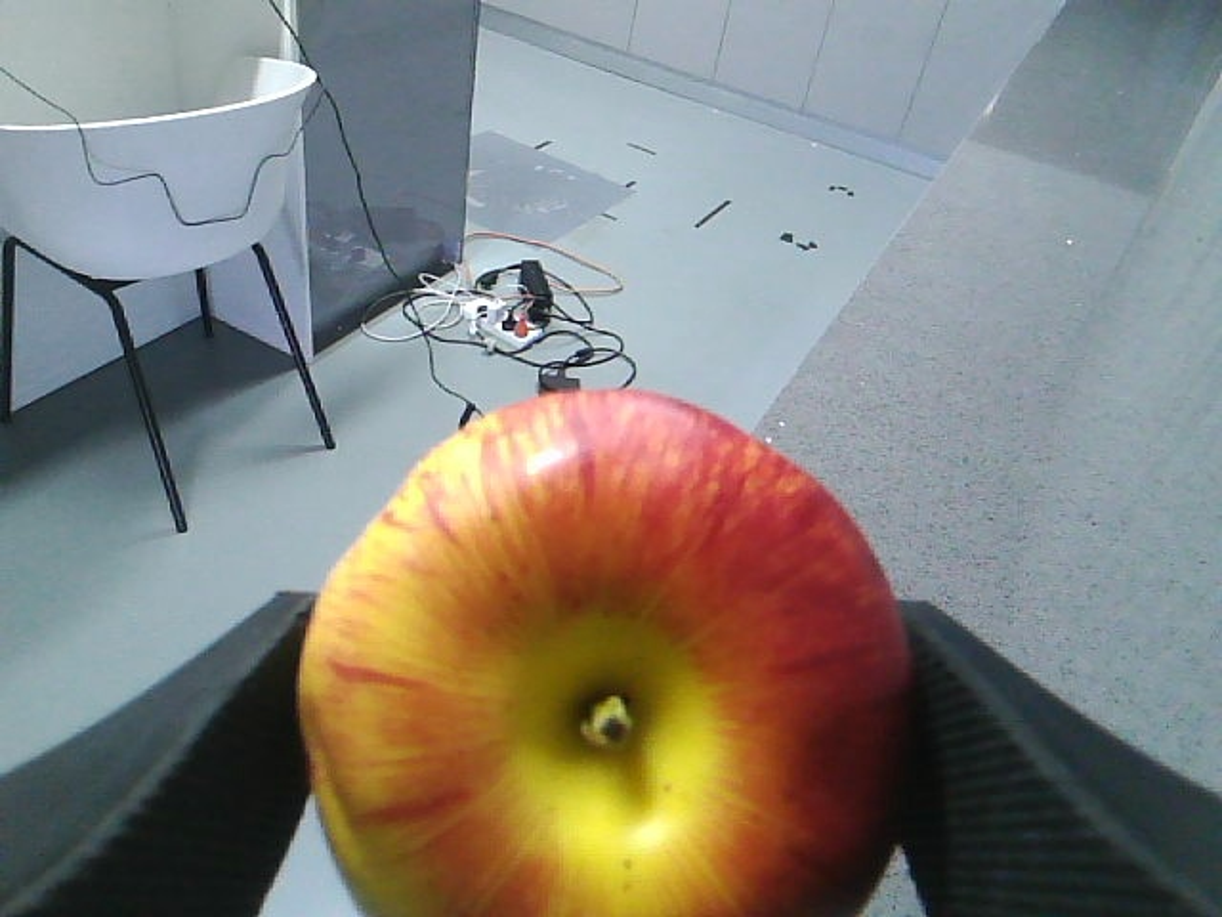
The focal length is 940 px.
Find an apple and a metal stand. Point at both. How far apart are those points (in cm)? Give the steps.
Apple: pixel (608, 667), depth ≈ 9.8 cm
Metal stand: pixel (96, 285), depth ≈ 161.6 cm
Difference across the image ≈ 91.2 cm
Depth difference = 161.6 − 9.8 = 151.8 cm
Straight-line distance = √(difference across the image² + depth difference²) = √(91.2² + 151.8²) = 177.1 cm
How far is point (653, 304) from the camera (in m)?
2.668
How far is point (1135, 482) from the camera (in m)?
0.897
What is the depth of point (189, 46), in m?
1.883
